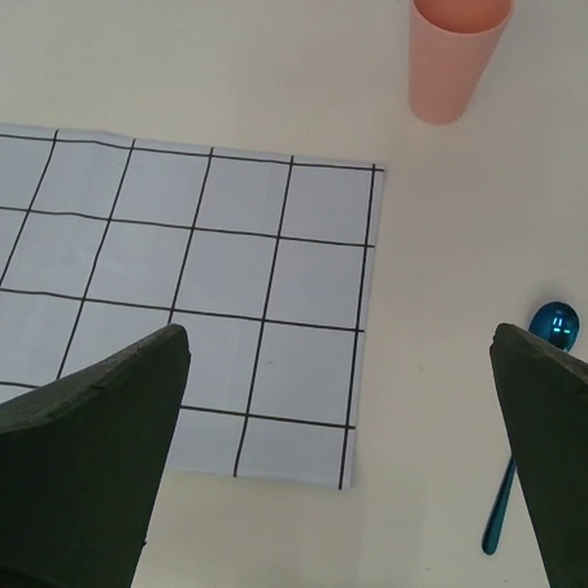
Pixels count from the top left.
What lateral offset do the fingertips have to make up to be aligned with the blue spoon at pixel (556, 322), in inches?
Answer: Right 7.0 in
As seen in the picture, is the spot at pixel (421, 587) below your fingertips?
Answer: Yes
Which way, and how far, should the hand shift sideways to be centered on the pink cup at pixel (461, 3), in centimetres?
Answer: Right 11.1 cm
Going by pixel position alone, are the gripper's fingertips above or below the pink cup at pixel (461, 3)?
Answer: Below
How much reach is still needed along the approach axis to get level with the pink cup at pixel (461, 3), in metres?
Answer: 0.404 m
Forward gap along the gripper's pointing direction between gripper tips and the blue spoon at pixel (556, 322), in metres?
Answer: 0.151 m
